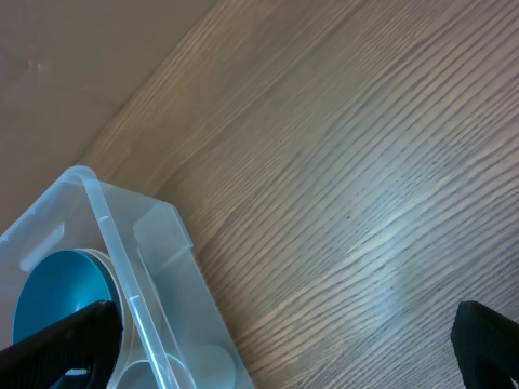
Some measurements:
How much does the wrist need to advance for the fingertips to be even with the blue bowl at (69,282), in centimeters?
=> about 27.3 centimeters
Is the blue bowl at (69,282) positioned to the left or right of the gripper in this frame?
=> left
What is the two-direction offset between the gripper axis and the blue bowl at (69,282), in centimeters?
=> left by 26.4 centimeters, down by 20.9 centimeters
